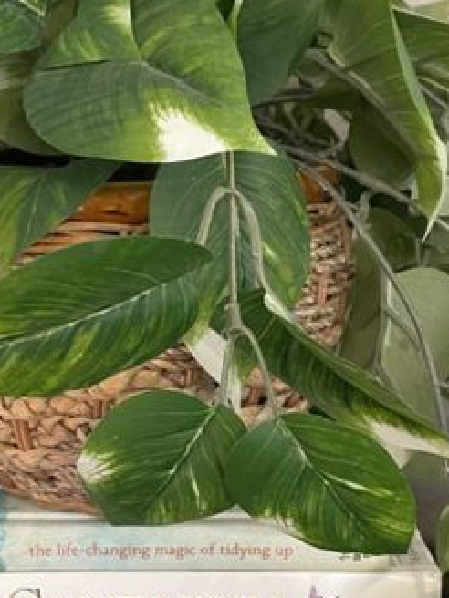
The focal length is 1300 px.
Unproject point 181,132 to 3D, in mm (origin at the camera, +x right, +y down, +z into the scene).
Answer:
(-13, -51, 405)

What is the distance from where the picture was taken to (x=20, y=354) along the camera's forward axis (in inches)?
16.3

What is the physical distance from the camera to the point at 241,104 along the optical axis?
0.41 meters

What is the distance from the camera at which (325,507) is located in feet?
1.43

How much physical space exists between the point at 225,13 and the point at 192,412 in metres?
0.14

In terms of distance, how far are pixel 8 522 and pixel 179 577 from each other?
0.28 ft

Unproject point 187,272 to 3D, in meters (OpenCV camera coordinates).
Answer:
(-0.01, -0.01, 0.42)

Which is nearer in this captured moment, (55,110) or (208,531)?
(55,110)

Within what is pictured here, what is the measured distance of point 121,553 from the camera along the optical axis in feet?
1.92

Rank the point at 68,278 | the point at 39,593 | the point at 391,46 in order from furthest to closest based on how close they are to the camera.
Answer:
the point at 39,593 > the point at 391,46 > the point at 68,278

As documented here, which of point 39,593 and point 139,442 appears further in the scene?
point 39,593

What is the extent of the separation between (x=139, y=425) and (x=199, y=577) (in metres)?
0.17

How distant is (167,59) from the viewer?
43cm

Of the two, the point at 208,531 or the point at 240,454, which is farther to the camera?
the point at 208,531

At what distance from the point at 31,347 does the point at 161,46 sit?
0.11 m

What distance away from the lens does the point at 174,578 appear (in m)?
0.58

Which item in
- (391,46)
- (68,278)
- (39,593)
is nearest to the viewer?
(68,278)

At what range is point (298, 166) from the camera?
0.56m

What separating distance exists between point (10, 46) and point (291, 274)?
0.13 meters

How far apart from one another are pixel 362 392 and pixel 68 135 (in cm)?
13

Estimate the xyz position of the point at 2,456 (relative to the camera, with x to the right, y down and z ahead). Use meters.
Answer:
(-0.10, 0.07, 0.60)

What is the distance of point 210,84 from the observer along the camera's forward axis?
41 cm

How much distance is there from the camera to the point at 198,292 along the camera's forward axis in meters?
0.43
